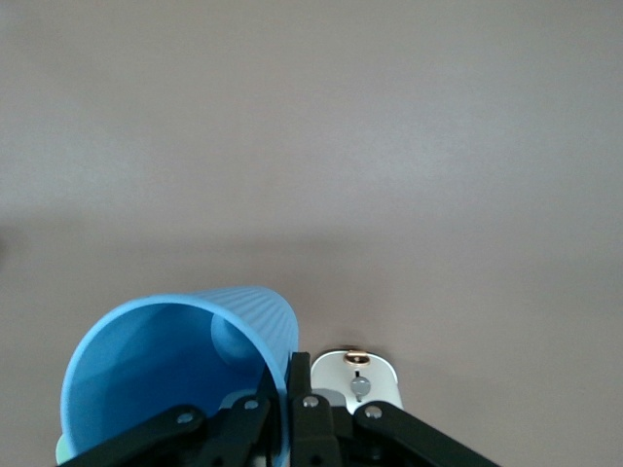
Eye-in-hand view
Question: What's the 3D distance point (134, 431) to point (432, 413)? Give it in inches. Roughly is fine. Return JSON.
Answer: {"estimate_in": 23}

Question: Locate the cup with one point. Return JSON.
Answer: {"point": [175, 375]}

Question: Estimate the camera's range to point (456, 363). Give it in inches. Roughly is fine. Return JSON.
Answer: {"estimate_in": 23}

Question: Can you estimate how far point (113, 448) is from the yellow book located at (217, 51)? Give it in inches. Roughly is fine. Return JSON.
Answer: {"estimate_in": null}

